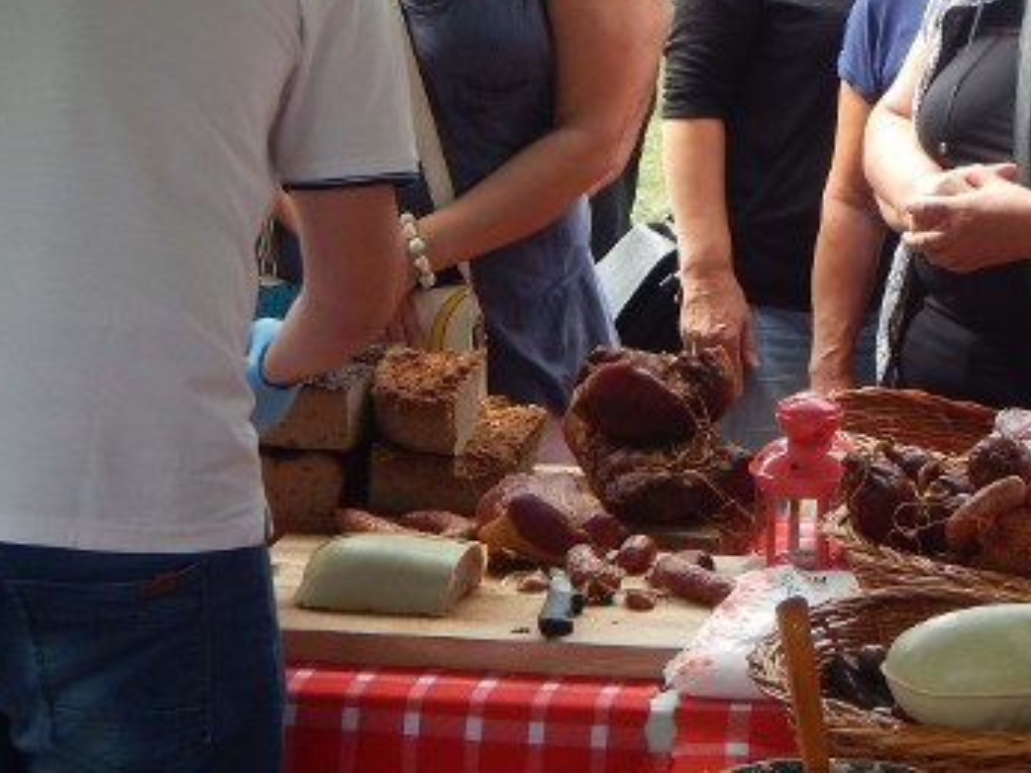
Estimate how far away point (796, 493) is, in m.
2.865
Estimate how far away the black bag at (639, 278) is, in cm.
442.6
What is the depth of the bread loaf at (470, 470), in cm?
318.2
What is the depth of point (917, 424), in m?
3.176
